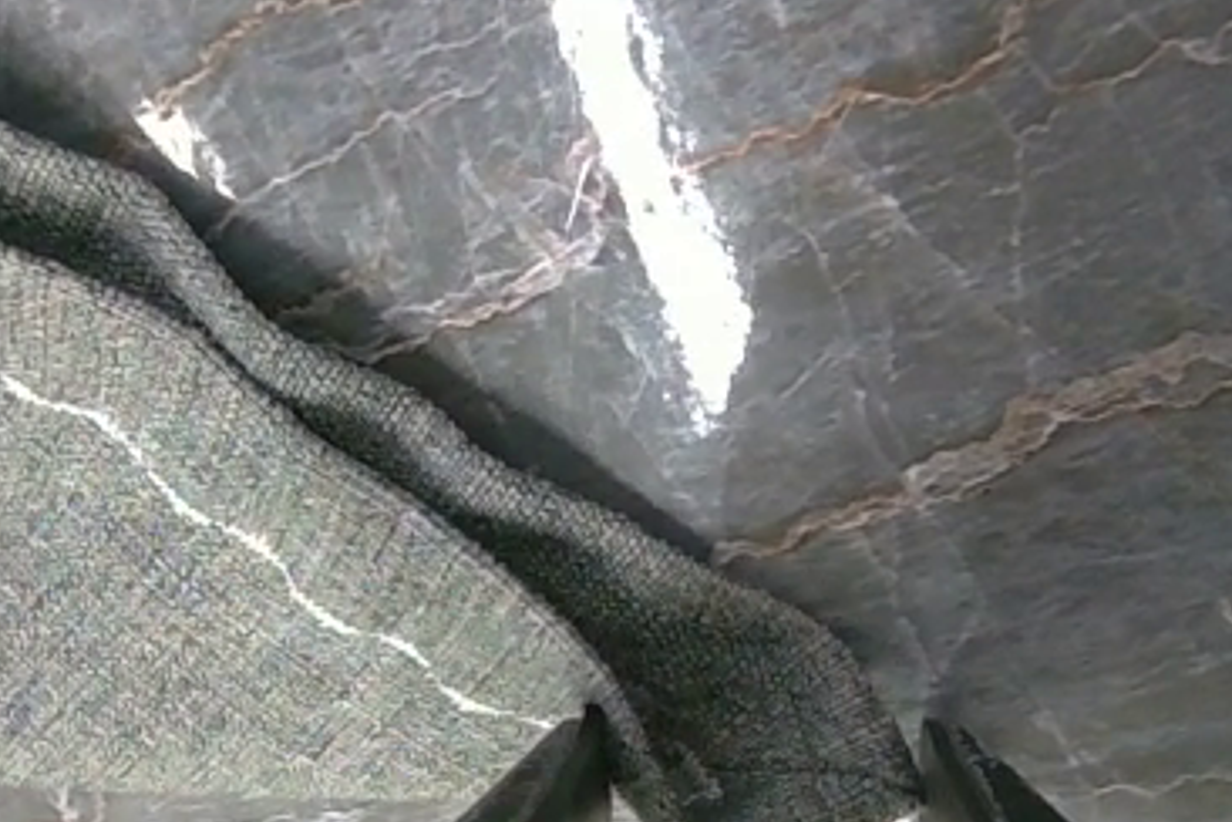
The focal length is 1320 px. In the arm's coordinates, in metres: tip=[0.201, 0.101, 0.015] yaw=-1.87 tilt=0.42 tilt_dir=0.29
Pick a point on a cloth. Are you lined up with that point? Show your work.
Cloth: at (58, 520)
Spot straight below the gripper: (773, 726)
Error right in the picture ≈ -0.090 m
Error up in the picture ≈ 0.017 m
Picture right, in the arm's axes = (cos(yaw), sin(yaw)) = (cos(-1.87), sin(-1.87)) = (-0.295, -0.956)
Picture up, in the arm's axes = (-sin(yaw), cos(yaw)) = (0.956, -0.295)
Move = error right · picture right + error up · picture up = -0.090 · (-0.295, -0.956) + 0.017 · (0.956, -0.295) = (0.043, 0.081) m
Target = tip + move = (0.201, 0.101) + (0.043, 0.081) = (0.244, 0.182) m
Distance to move = √(0.043² + 0.081²) = 0.092 m
Lined up (within 0.02 m)? 0.092 ≥ 0.02, so no
